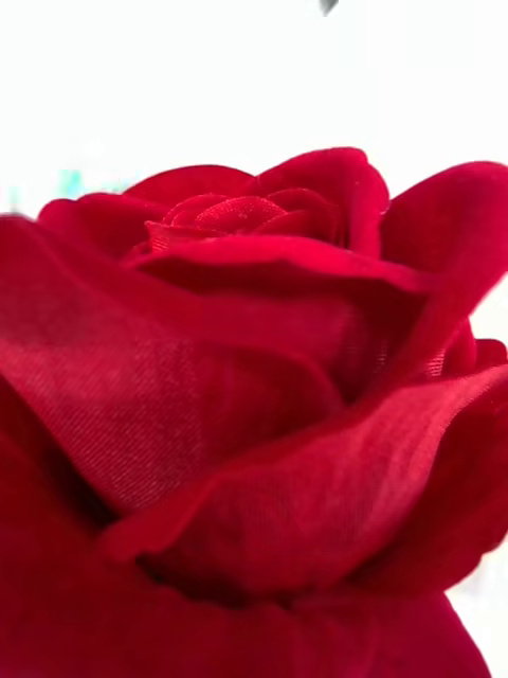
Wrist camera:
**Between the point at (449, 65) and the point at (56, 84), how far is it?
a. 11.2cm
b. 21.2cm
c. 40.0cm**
b

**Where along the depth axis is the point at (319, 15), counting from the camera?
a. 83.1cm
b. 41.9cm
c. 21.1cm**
c

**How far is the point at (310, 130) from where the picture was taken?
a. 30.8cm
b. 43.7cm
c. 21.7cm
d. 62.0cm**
c

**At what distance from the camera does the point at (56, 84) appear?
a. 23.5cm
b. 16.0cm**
a

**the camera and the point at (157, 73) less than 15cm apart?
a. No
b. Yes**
a

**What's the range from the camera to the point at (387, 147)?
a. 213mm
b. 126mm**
a

